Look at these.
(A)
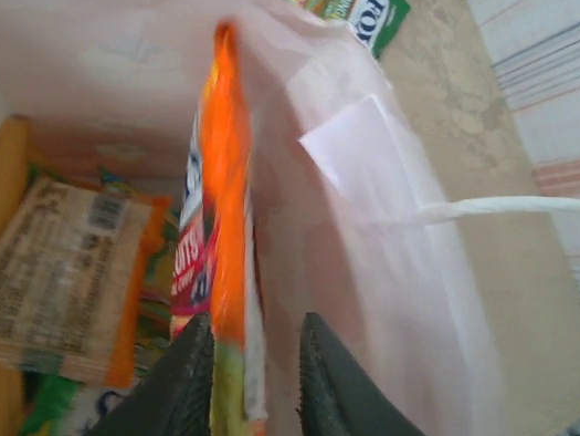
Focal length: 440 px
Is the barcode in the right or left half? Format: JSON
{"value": "left"}

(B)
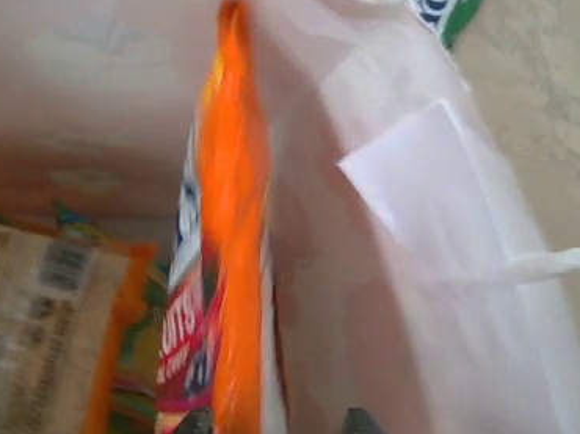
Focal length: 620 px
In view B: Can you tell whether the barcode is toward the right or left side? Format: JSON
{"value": "left"}

